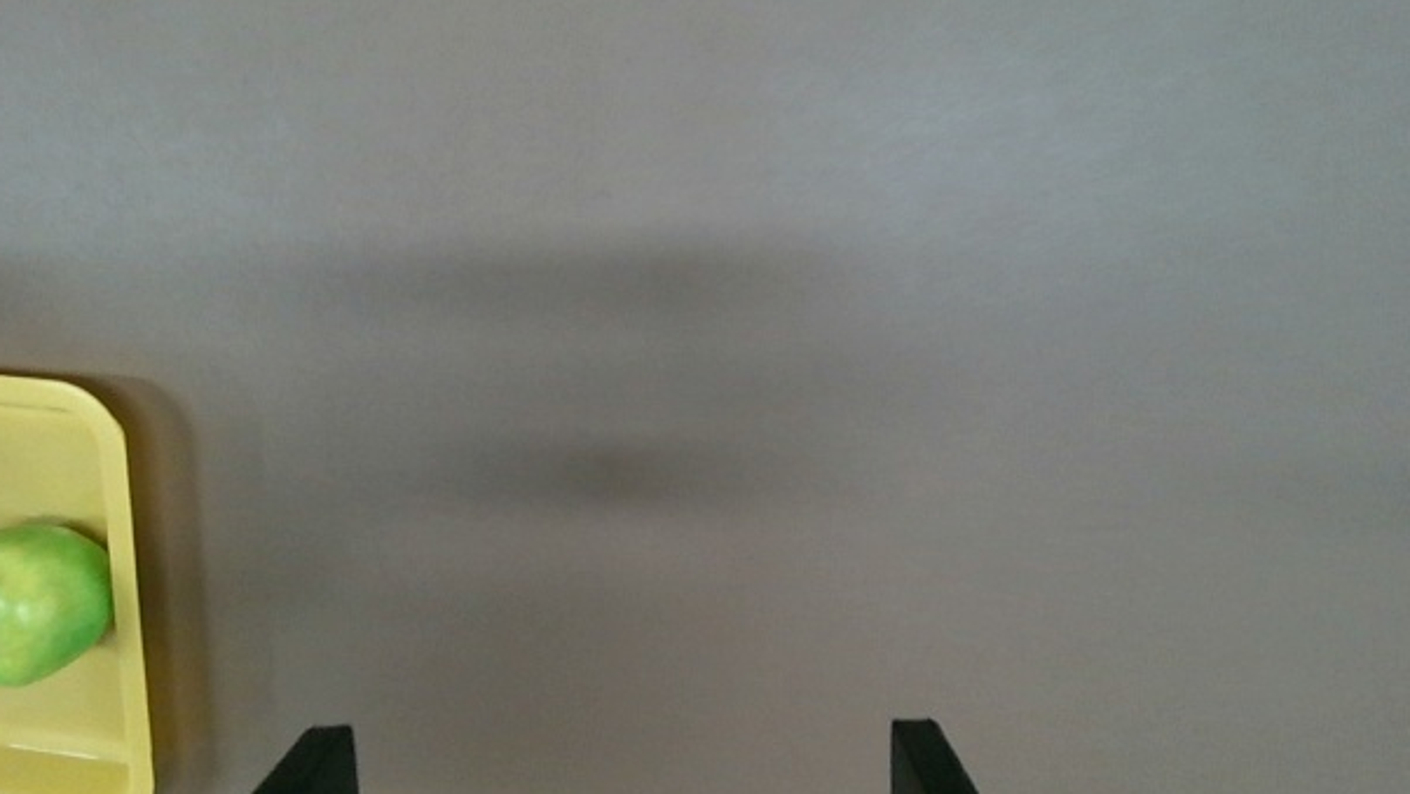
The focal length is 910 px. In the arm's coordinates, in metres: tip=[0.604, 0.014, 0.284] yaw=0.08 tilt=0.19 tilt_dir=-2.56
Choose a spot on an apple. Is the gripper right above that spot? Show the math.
Apple: at (19, 598)
Where the gripper would land: (753, 413)
Error right in the image ≈ -0.358 m
Error up in the image ≈ -0.089 m
Image right, in the arm's axes = (cos(yaw), sin(yaw)) = (cos(0.08), sin(0.08)) = (0.997, 0.080)
Image up, in the arm's axes = (-sin(yaw), cos(yaw)) = (-0.080, 0.997)
Move = error right × image right + error up × image up = -0.358 × (0.997, 0.080) + (-0.089) × (-0.080, 0.997) = (-0.350, -0.117) m
Target = tip + move = (0.604, 0.014) + (-0.350, -0.117) = (0.254, -0.103) m
Distance to move = √((-0.350)² + (-0.117)²) = 0.369 m
Lined up (within 0.02 m)? 0.369 ≥ 0.02, so no
